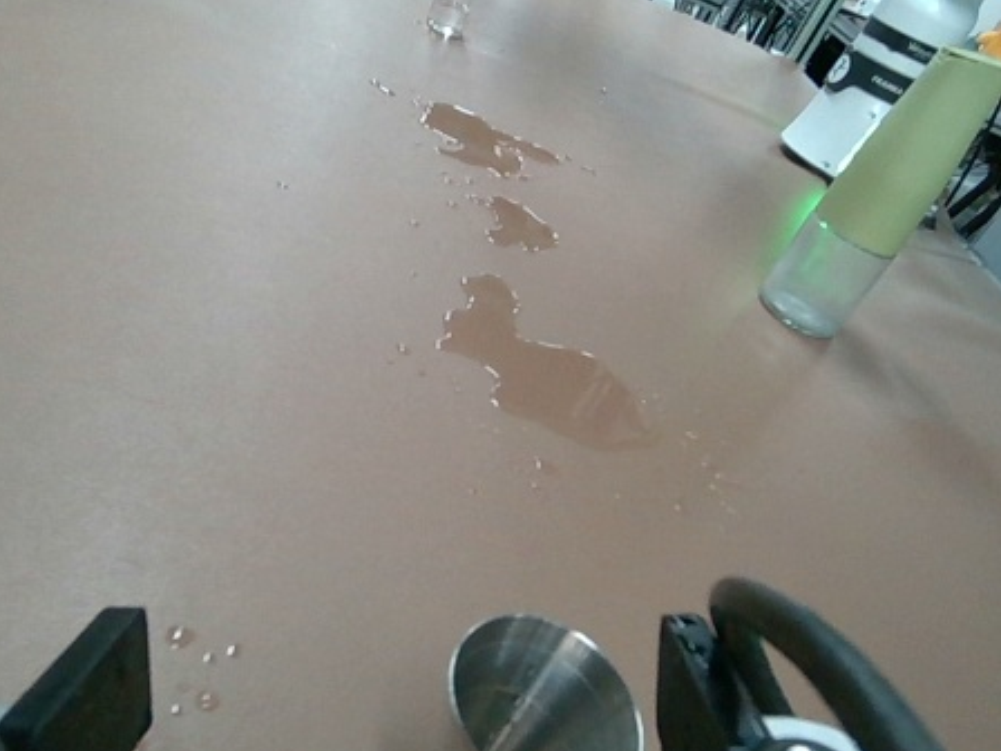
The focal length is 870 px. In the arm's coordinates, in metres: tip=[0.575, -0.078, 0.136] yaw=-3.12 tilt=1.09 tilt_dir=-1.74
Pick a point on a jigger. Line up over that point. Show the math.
Jigger: at (544, 745)
Spot straight below the gripper: below the image
Error right in the image ≈ 0.049 m
Error up in the image ≈ 0.016 m
Image right, in the arm's axes = (cos(yaw), sin(yaw)) = (cos(-3.12), sin(-3.12)) = (-1.000, -0.022)
Image up, in the arm's axes = (-sin(yaw), cos(yaw)) = (0.022, -1.000)
Move = error right · image right + error up · image up = 0.049 · (-1.000, -0.022) + 0.016 · (0.022, -1.000) = (-0.049, -0.017) m
Goal = tip + move = (0.575, -0.078) + (-0.049, -0.017) = (0.526, -0.095) m
Length of the move = √((-0.049)² + (-0.017)²) = 0.052 m
Lined up before moving (within 0.02 m)? 0.052 ≥ 0.02, so no
